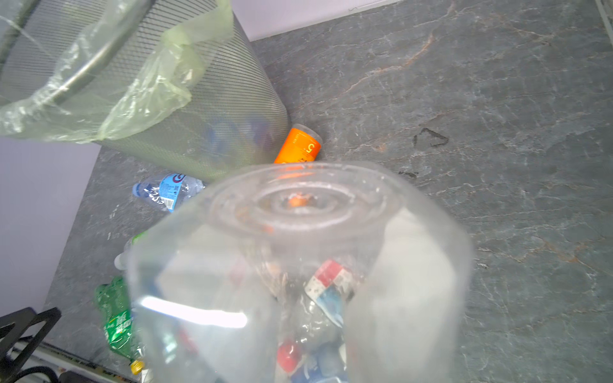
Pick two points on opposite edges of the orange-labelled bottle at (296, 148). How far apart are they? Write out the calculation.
Actual size ≈ 5.5 cm
Endpoints: (285, 142), (315, 158)
Size in pixels = √((315 − 285)² + (158 − 142)²) = 34 px
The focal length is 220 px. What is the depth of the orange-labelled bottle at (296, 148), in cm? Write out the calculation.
Depth = focal length × actual size ÷ size in pixels = 220 × 5.5 ÷ 34 = 35.6 cm
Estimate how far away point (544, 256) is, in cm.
25.9
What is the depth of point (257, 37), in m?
0.549
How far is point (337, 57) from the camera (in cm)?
44.5
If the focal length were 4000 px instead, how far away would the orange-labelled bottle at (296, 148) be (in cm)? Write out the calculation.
Depth = focal length × actual size ÷ size in pixels = 4000 × 5.5 ÷ 34 = 647.1 cm
